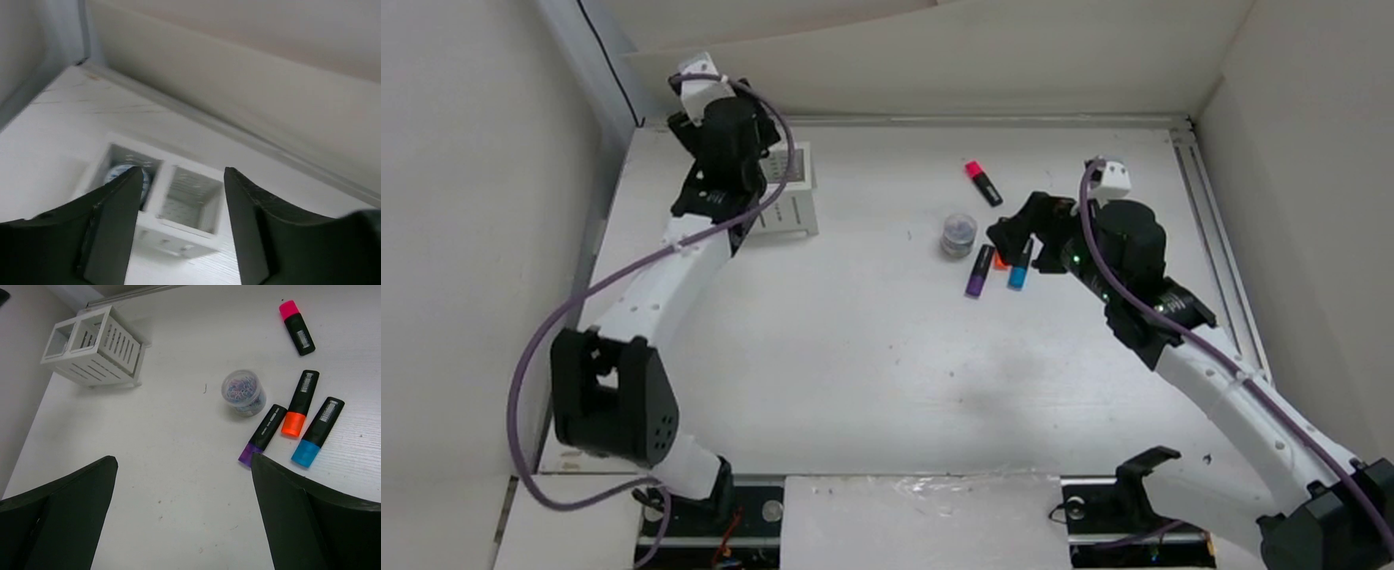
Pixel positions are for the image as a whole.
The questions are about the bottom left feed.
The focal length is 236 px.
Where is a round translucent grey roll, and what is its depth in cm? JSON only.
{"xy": [243, 392], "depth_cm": 35.2}
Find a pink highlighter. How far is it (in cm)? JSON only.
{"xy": [296, 327], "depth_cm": 37.7}
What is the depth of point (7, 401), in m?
0.700
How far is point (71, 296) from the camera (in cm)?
83.6
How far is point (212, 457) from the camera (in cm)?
39.6
